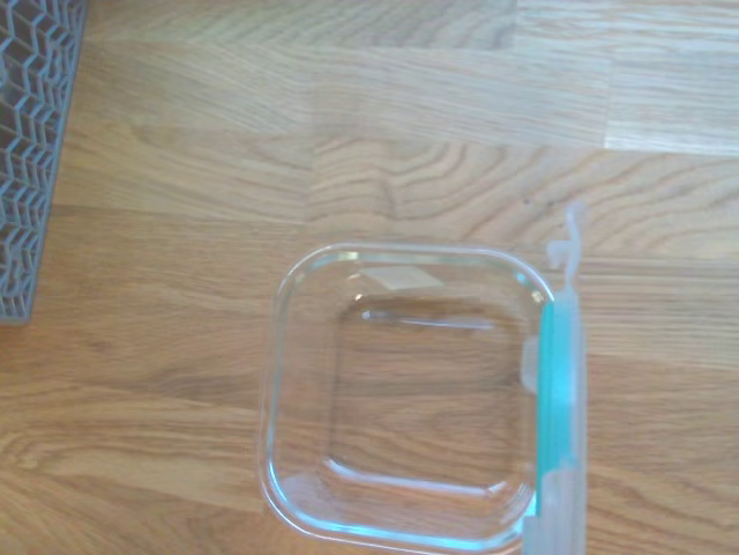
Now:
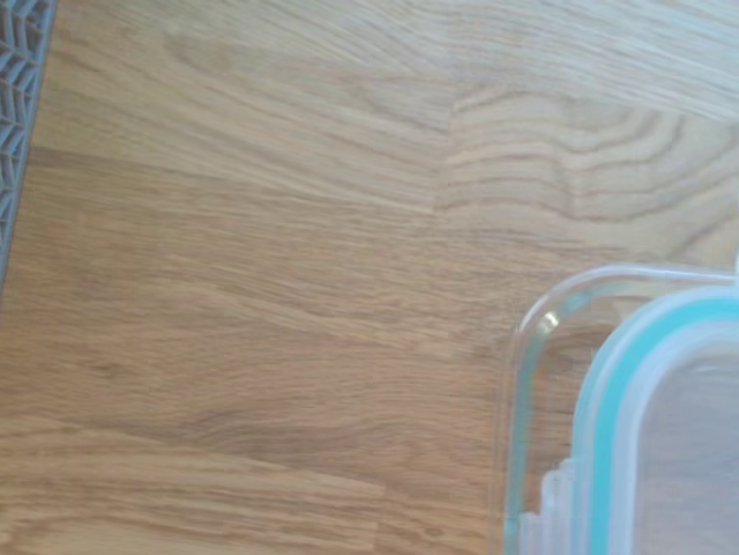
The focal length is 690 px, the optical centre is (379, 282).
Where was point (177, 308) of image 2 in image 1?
[141, 301]
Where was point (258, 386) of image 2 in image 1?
[193, 350]
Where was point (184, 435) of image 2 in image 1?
[146, 386]
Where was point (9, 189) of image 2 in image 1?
[37, 231]
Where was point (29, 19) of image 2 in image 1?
[47, 124]
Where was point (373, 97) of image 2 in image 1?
[264, 151]
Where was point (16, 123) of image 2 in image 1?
[40, 189]
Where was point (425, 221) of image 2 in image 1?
[299, 230]
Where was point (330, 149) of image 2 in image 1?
[237, 188]
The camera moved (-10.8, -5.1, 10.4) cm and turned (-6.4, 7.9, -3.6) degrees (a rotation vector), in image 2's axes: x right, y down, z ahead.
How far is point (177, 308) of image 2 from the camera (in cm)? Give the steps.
Same point in image 1: (141, 301)
Lens distortion: small
Without the rotation = (141, 301) rotated by (6.4, -7.9, 3.6) degrees = (29, 203)
Shift in x = 29 − 177 = -148 px
Pixels from centre = 29 − 379 = -350 px
Depth = (focal length × move right − pixels from centre × move ahead) / shift = (690 × (-10.8) − (-350) × 10.4) / (-148) = (-7452 − (-3640)) / (-148) = -3812 / (-148) = 25.8 cm
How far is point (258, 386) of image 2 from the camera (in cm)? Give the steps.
Same point in image 1: (193, 350)
Lens distortion: small
Without the rotation = (193, 350) rotated by (6.4, -7.9, 3.6) degrees = (86, 259)
Shift in x = 86 − 258 = -172 px
Pixels from centre = 86 − 379 = -293 px
Depth = (focal length × move right − pixels from centre × move ahead) / shift = (690 × (-10.8) − (-293) × 10.4) / (-172) = (-7452 − (-3047.2)) / (-172) = -4404.8 / (-172) = 25.6 cm
